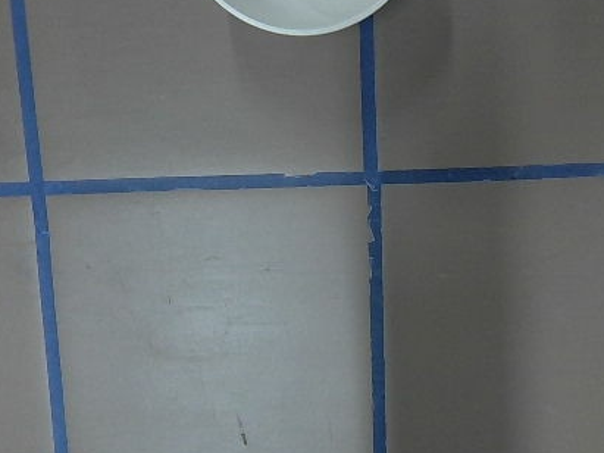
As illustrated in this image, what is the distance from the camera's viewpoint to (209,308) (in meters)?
0.505

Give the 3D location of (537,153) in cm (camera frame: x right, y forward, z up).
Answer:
(16.8, 47.9, 5.2)

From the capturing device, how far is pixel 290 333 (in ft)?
1.657

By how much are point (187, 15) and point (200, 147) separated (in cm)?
9.1

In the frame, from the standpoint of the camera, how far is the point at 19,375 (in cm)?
51.9

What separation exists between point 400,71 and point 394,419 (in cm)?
25.7

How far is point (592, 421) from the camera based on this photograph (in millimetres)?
502

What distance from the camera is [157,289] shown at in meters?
0.505

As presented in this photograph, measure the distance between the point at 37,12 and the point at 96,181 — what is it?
12.1 centimetres

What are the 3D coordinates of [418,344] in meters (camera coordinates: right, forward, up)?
(0.086, 0.501, -0.088)

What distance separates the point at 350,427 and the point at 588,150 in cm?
26.8

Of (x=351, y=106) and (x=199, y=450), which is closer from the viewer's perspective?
(x=351, y=106)

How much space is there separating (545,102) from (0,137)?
386 mm

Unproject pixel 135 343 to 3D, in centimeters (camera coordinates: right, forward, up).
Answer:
(-12.2, 51.2, -8.7)

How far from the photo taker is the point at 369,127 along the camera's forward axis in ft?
1.586

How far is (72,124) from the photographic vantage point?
0.493 m

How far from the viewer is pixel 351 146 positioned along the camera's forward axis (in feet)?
1.594

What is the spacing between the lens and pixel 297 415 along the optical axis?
1.683 ft

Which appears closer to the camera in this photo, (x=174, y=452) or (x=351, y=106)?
(x=351, y=106)

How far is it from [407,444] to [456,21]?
31.3cm
